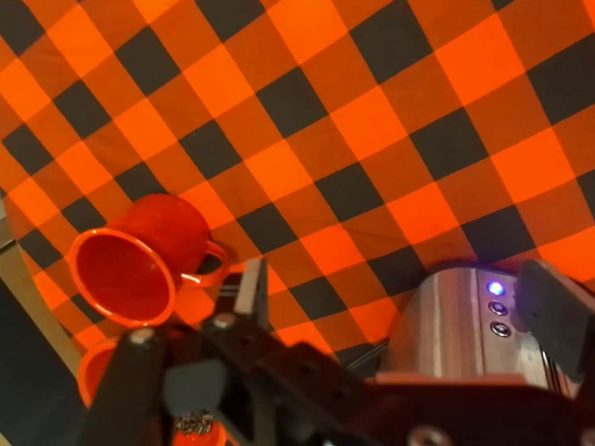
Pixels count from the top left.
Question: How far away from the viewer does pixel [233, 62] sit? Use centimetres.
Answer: ~32.5 centimetres

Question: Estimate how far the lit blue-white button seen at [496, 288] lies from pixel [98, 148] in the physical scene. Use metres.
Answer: ~0.335 metres

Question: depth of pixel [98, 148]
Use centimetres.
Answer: ~39.5 centimetres

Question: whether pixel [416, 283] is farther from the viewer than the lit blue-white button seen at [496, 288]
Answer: yes

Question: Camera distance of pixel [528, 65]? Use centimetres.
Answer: ~27.5 centimetres

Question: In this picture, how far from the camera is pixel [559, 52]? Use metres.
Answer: ~0.267 metres

